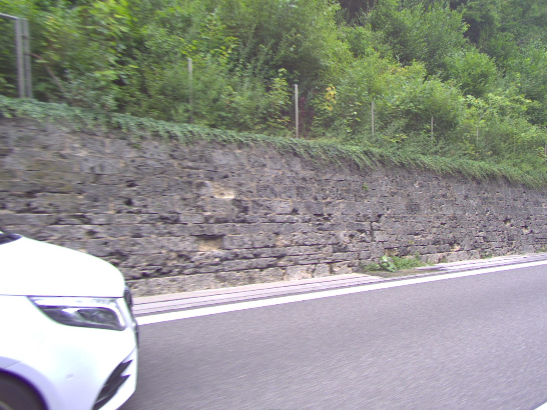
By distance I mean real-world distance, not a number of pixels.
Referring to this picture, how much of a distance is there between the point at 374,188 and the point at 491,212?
5276 mm

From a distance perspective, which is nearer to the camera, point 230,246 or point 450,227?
point 230,246

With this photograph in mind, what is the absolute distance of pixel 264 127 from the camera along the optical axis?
897 cm

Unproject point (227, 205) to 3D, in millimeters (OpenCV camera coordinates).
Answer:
(-872, 17, 6362)

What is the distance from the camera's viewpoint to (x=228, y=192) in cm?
655

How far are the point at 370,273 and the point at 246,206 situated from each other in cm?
302

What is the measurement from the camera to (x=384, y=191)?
8689mm

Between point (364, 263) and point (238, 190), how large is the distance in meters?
3.38

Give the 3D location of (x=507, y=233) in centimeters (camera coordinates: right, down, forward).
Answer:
(790, 94, 1130)

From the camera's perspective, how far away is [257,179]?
6.88 metres

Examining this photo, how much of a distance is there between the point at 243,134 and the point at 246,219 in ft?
5.67

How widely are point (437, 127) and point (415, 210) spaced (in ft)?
11.7

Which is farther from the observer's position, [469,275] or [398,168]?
[398,168]

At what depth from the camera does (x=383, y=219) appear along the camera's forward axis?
8.43 meters

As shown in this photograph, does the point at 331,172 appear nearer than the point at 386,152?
Yes

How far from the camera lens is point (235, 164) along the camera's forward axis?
265 inches

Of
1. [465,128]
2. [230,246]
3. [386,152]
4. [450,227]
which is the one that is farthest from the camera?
[465,128]

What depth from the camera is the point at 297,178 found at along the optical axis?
740cm

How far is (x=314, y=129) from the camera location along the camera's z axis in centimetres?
940

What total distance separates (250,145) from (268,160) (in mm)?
490

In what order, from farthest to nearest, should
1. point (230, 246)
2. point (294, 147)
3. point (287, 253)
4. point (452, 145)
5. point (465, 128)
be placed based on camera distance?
point (465, 128) > point (452, 145) > point (294, 147) > point (287, 253) > point (230, 246)

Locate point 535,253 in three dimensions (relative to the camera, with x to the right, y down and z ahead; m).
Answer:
(8.48, 1.51, 10.79)

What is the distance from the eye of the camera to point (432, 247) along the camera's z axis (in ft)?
29.7
